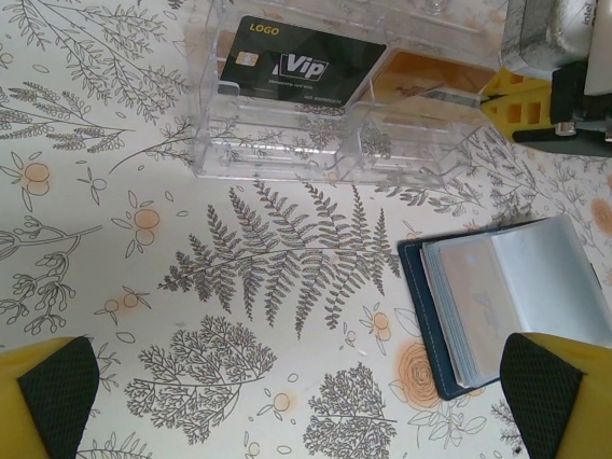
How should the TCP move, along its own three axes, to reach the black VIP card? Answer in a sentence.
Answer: My fingers reach the black VIP card once I move 9 millimeters to the left, 41 millimeters up and 169 millimeters forward.
